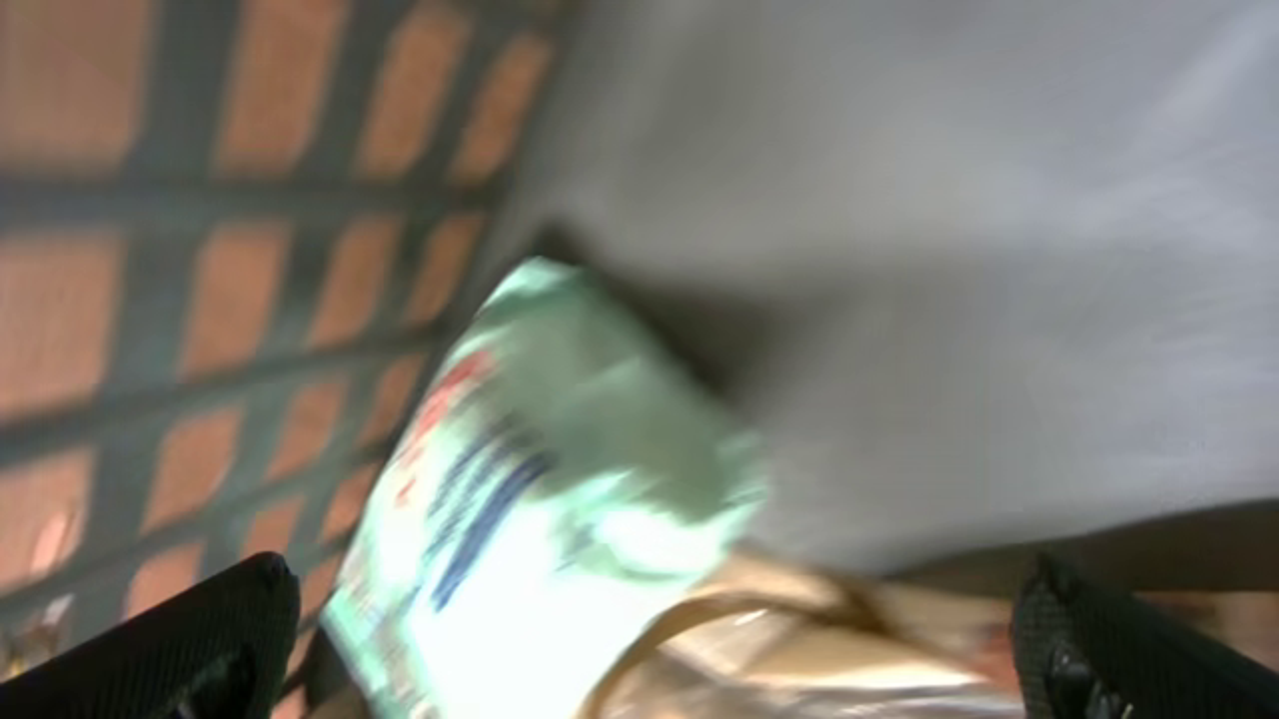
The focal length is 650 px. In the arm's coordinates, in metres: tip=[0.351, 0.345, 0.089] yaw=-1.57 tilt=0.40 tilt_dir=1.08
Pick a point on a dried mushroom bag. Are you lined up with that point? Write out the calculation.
Dried mushroom bag: pixel (566, 498)
Going straight down, the gripper lands at: (731, 439)
Error right in the image ≈ -0.026 m
Error up in the image ≈ -0.003 m
Image right, in the arm's axes = (cos(yaw), sin(yaw)) = (cos(-1.57), sin(-1.57)) = (0.001, -1.000)
Image up, in the arm's axes = (-sin(yaw), cos(yaw)) = (1.000, 0.001)
Move = error right × image right + error up × image up = -0.026 × (0.001, -1.000) + (-0.003) × (1.000, 0.001) = (-0.003, 0.026) m
Target = tip + move = (0.351, 0.345) + (-0.003, 0.026) = (0.348, 0.371) m
Length of the move = √((-0.003)² + 0.026²) = 0.026 m
Lined up (within 0.02 m)? 0.026 ≥ 0.02, so no
